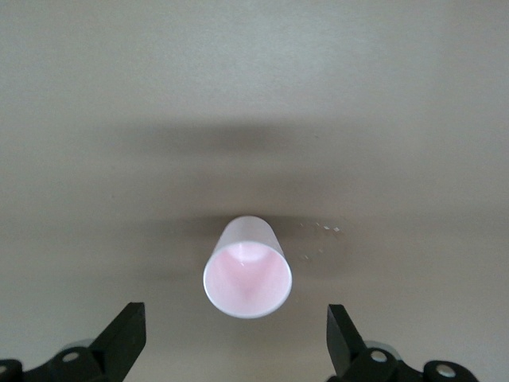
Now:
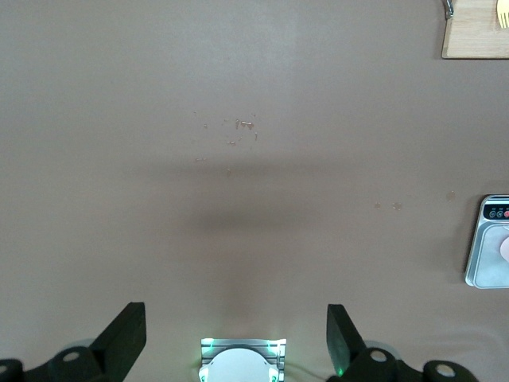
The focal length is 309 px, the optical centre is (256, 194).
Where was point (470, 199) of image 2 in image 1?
out of view
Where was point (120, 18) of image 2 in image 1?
[128, 62]
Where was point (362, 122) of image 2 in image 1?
out of view
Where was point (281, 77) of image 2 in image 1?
[398, 160]
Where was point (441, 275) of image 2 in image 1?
out of view
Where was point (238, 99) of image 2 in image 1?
[325, 194]
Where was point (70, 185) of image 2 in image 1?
[45, 318]
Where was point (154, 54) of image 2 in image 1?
[187, 122]
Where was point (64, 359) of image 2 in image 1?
on the gripper
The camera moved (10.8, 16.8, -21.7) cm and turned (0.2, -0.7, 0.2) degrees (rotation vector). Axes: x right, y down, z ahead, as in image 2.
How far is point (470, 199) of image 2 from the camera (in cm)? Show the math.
Match in image 1: out of view, so can't triangulate
Depth ≈ 60.9 cm
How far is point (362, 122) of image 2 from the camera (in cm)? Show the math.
Match in image 1: out of view, so can't triangulate
Depth ≈ 55.8 cm
